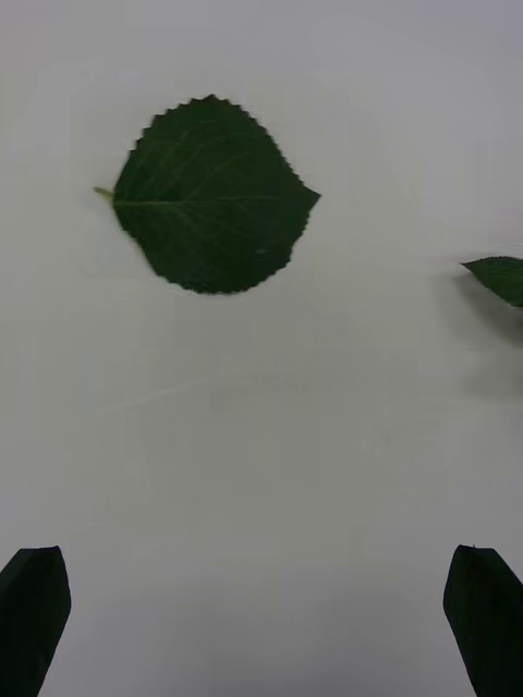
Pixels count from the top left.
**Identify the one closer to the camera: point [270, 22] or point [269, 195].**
Point [269, 195]

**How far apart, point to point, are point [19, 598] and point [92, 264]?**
About 15.9 centimeters

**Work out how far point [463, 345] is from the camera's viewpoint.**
About 24.7 centimeters

